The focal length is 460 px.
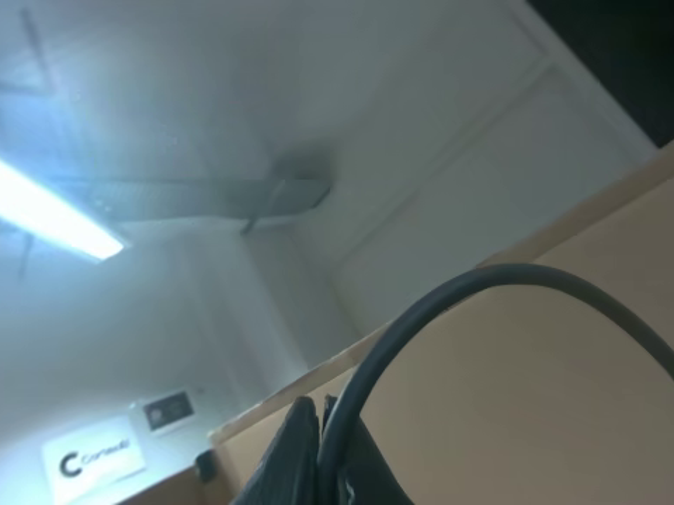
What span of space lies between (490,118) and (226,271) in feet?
6.346

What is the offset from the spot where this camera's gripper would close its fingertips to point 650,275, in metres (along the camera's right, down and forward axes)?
(0.370, -0.008, 0.443)

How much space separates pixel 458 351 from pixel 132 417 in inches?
86.94

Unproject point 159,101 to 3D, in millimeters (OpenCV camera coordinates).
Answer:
(-939, -798, 2369)

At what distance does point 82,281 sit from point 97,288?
90mm

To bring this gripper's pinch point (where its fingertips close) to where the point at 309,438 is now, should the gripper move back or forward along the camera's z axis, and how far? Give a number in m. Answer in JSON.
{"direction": "back", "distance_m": 0.022}

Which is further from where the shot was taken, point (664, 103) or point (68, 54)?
point (664, 103)

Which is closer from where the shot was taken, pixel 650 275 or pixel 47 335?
pixel 650 275

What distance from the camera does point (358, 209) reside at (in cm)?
323.5

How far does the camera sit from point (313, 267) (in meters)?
3.523

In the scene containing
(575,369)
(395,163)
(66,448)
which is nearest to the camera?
(575,369)

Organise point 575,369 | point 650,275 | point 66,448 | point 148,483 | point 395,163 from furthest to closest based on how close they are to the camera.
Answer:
point 395,163
point 148,483
point 66,448
point 575,369
point 650,275

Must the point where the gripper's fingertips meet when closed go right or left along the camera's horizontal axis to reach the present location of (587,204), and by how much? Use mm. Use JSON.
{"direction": "right", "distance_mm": 322}

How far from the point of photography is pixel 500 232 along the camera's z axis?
8.620 feet

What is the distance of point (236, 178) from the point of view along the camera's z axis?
2788 mm

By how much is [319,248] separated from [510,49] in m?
1.816

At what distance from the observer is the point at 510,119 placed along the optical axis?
8.450 feet

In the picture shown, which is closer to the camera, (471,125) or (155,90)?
(155,90)

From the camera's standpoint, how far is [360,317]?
3249mm

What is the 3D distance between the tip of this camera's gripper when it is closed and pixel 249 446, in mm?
1039

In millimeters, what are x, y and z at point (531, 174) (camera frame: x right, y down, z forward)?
(1066, -429, 2517)

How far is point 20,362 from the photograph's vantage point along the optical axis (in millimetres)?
2160

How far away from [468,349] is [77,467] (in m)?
2.176

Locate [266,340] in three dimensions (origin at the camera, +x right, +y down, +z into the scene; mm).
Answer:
(-472, 581, 3011)

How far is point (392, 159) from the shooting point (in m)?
3.047

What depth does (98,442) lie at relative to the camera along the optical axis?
2201 mm

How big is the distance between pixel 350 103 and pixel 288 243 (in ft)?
3.696
